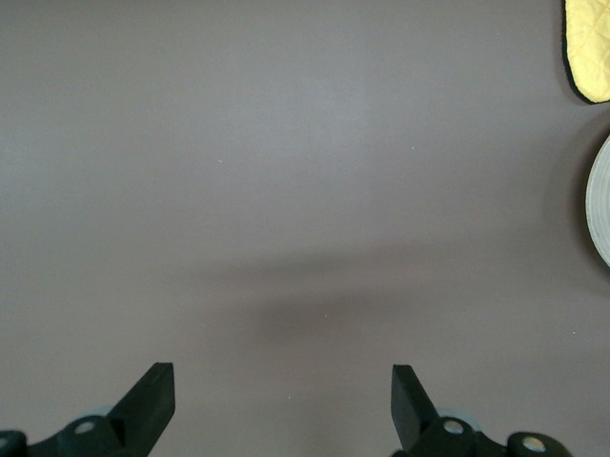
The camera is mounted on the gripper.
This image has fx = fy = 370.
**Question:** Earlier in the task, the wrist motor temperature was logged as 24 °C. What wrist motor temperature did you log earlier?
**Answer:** The wrist motor temperature was logged as 24 °C.

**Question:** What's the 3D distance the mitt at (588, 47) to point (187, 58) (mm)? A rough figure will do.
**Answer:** 552mm.

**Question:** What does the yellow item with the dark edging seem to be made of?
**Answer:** Quilted fabric

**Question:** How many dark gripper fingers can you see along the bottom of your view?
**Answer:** There are two dark gripper fingers.

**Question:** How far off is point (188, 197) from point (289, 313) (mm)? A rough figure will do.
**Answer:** 232mm.

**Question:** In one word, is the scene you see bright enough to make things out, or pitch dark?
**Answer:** Bright

